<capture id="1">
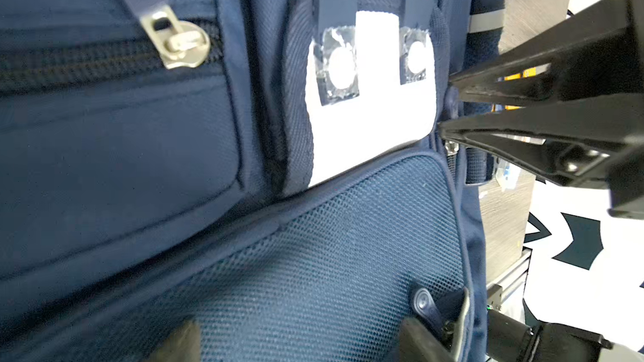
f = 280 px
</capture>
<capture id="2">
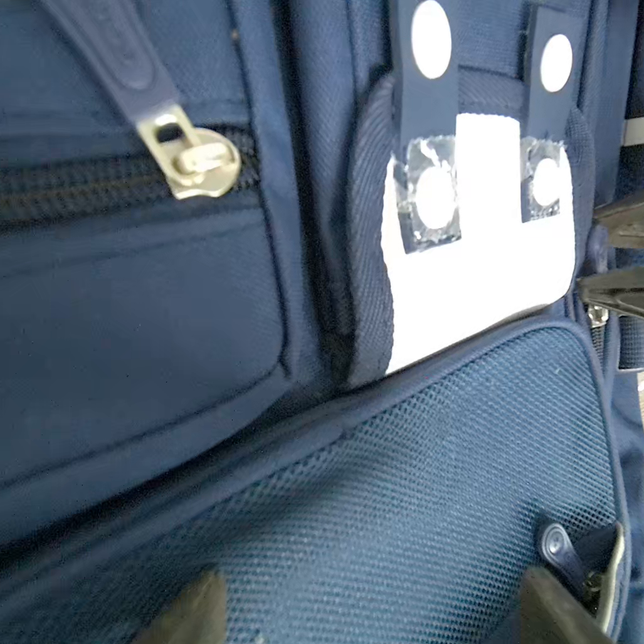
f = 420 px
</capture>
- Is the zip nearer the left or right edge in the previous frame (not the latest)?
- Left.
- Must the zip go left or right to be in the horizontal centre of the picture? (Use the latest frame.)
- Right.
